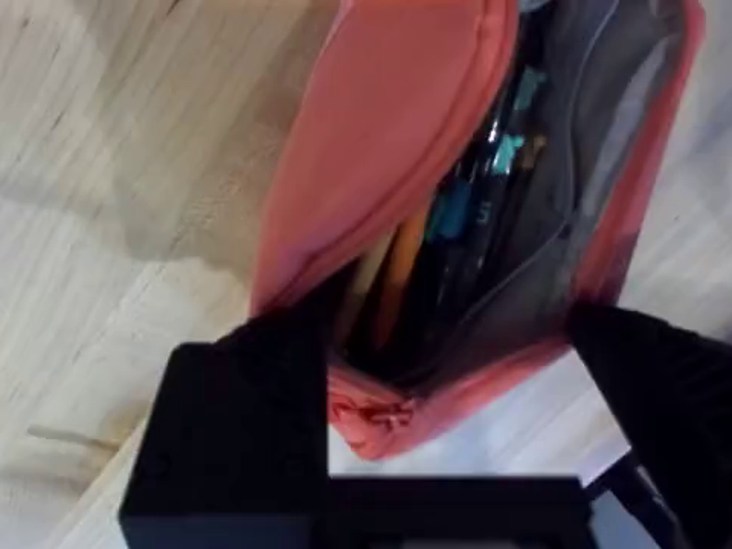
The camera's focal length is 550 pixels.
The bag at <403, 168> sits 7 in from the camera.
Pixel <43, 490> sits 11 in from the camera.
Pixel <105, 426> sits 11 in from the camera.
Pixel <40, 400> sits 10 in from the camera.
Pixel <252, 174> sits 9 in from the camera.
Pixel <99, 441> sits 11 in from the camera.
